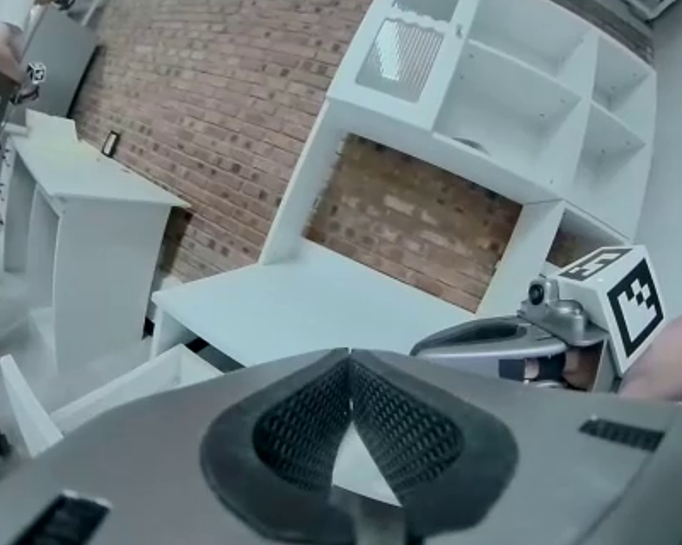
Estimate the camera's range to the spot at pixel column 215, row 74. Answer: 95.5 cm.
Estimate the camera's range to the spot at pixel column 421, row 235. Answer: 91.2 cm.
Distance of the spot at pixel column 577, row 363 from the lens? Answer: 14.0 cm.
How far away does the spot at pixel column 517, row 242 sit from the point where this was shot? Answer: 71.9 cm.
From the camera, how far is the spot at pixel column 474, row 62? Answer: 56.2 cm.
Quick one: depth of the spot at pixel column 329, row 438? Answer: 10.2 cm.
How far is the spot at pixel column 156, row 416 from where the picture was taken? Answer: 6.0 cm.
